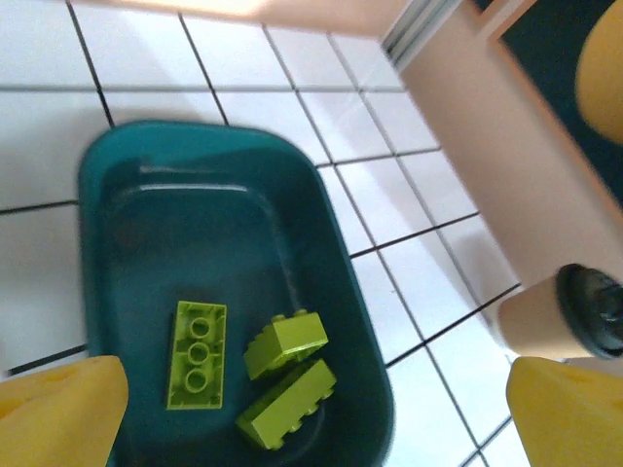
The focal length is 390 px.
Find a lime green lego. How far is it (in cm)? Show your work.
Position in the image: (198, 355)
Edges: (194, 409), (199, 303)
Apparent size = √((199 − 194)² + (409 − 303)²) = 106 px
Physical size ≈ 6.4 cm
Depth = focal length × physical size / apparent size = 390 × 6.4 / 106 = 23.5 cm
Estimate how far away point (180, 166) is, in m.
0.288
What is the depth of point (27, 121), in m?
0.276
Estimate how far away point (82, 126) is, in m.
0.294
